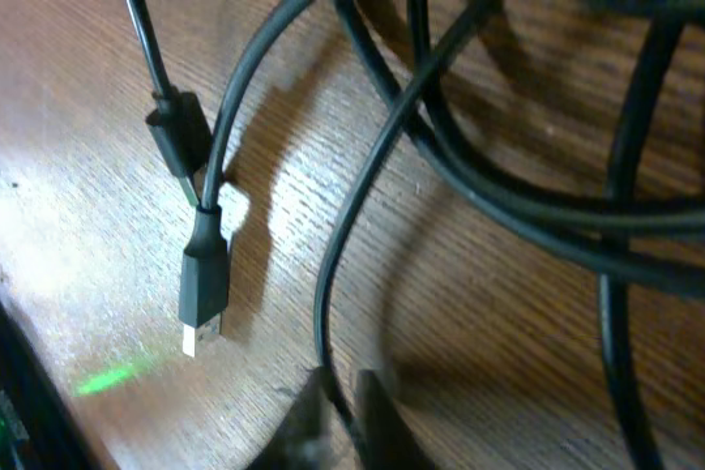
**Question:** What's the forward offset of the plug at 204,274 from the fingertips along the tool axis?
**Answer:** About 3 cm

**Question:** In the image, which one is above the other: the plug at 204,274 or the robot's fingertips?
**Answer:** The plug at 204,274

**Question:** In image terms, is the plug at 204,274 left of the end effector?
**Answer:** Yes

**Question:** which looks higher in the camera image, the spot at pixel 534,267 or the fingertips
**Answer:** The spot at pixel 534,267

